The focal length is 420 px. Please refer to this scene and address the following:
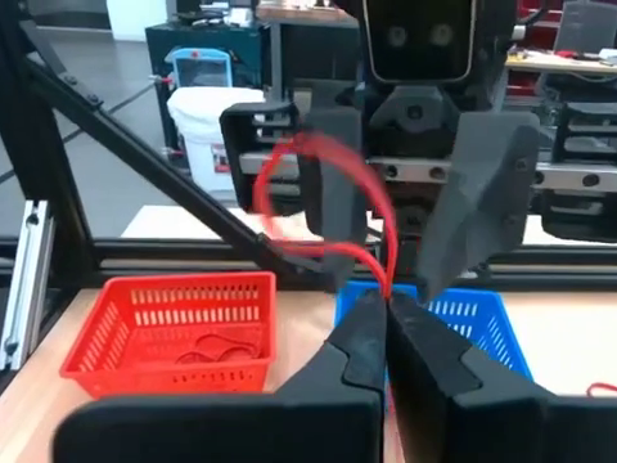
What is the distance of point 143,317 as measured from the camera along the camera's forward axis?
1.355ft

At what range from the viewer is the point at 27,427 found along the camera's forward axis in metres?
0.334

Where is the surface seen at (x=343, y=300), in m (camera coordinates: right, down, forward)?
(0.033, 0.063, 0.379)

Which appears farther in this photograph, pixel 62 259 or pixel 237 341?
pixel 62 259

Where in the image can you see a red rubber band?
(320, 193)

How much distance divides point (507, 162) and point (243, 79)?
2.370m

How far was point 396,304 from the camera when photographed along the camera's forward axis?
0.305 feet

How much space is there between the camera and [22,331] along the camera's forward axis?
1.277 feet

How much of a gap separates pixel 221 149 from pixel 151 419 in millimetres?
2095

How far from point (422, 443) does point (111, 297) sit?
0.372 metres

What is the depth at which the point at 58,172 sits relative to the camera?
0.409 metres

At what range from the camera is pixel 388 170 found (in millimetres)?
185

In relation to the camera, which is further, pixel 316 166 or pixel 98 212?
pixel 98 212

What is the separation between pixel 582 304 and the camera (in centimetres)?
44.8

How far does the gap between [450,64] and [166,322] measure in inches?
13.92

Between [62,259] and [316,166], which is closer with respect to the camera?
[316,166]

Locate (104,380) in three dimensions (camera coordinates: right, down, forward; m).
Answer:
(-0.146, 0.107, 0.314)

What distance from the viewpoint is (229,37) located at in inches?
87.76
